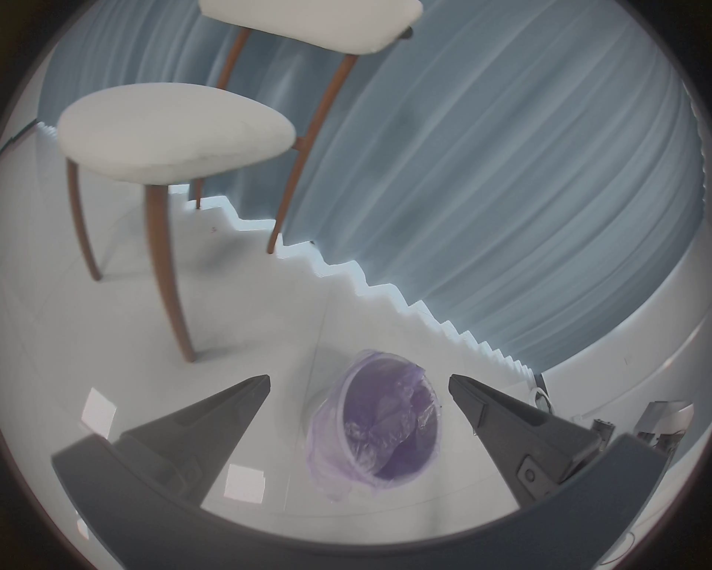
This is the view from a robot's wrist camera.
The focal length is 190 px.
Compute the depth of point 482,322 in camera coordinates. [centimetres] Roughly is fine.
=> Close to 97 cm.
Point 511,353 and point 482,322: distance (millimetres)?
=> 527 mm
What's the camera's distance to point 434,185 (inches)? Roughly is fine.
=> About 21 in.
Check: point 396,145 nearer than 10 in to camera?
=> no
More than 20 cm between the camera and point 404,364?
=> yes
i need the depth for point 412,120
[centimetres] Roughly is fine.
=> 38 cm, roughly.
